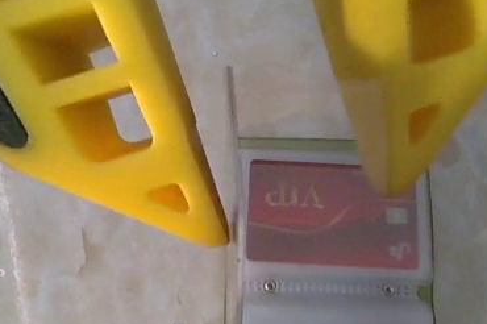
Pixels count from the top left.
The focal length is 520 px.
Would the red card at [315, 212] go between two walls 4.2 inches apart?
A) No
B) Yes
B
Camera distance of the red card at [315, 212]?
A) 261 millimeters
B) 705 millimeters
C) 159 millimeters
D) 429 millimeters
A
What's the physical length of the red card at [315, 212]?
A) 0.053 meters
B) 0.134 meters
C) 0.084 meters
C
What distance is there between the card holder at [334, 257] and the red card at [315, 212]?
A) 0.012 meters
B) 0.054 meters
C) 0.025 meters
C
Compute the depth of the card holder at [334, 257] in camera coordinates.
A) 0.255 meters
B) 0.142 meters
A
